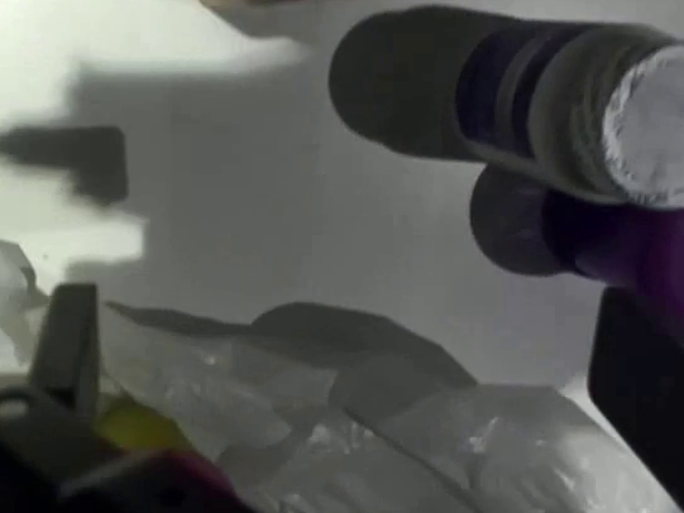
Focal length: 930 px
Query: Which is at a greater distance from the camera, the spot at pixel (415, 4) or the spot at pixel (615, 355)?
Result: spot at pixel (415, 4)
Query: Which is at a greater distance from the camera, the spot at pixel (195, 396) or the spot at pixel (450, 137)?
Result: spot at pixel (450, 137)
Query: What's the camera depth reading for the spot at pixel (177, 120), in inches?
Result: 11.2
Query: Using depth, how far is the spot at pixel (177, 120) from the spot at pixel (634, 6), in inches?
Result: 6.0
